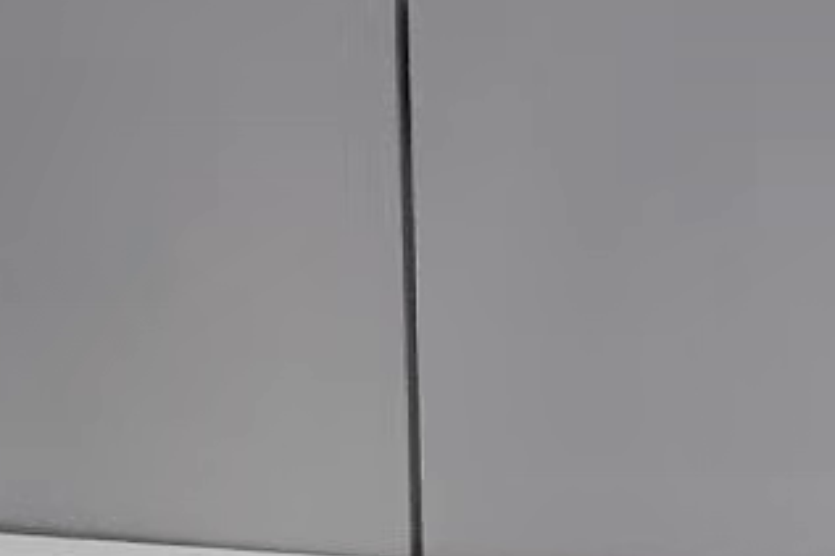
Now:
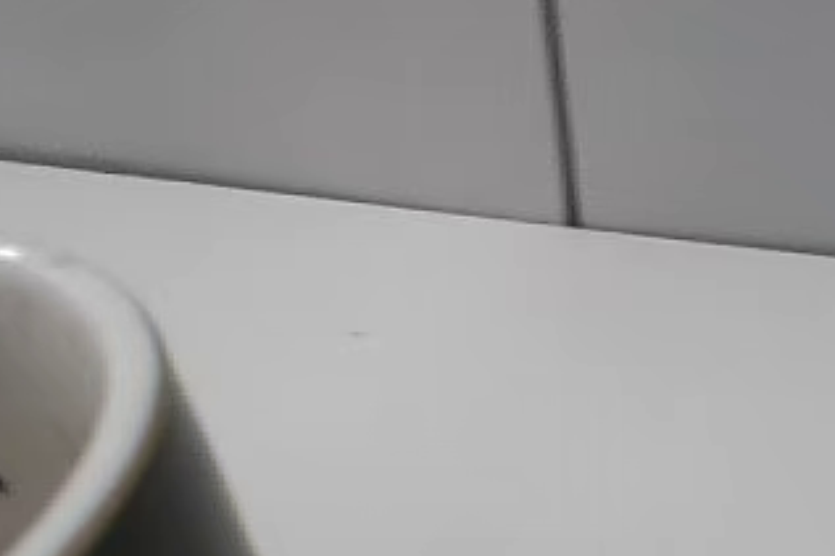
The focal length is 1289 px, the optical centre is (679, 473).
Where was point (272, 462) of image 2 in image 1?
out of view
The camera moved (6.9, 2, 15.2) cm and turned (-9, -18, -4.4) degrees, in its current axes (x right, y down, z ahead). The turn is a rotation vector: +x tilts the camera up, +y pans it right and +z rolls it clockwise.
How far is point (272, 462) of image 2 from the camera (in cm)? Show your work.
In image 1: out of view, so can't triangulate
Depth ~ 30.9 cm
